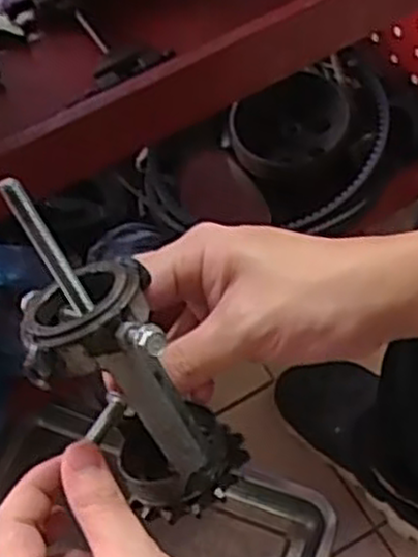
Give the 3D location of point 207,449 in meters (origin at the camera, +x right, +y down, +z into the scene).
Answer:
(-0.001, 0.072, 0.337)

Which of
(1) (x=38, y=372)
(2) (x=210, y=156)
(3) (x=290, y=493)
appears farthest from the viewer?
(2) (x=210, y=156)

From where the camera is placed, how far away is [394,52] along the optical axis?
940 millimetres

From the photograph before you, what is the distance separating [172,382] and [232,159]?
0.597 meters

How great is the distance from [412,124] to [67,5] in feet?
1.375

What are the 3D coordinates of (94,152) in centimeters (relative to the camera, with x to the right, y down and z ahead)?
(-8.6, -9.3, 63.4)

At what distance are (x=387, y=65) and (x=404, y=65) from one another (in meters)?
0.028

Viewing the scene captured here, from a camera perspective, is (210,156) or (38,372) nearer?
(38,372)

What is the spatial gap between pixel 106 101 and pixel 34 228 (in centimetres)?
31.9

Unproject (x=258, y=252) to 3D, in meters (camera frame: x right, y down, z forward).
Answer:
(0.020, -0.010, 0.332)

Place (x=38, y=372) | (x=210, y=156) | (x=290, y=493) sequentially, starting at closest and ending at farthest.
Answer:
(x=38, y=372), (x=290, y=493), (x=210, y=156)

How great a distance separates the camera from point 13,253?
781 millimetres

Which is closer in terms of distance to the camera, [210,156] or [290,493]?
[290,493]

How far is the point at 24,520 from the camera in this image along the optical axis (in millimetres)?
309

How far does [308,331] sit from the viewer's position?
31.7cm

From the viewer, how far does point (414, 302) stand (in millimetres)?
323

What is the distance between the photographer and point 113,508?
30.5cm

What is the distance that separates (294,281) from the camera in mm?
321

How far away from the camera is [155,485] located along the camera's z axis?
0.337 m

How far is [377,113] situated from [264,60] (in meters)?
0.284

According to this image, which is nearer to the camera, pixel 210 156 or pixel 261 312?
pixel 261 312

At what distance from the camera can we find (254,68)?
2.087 ft

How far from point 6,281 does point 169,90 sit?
27.9 centimetres
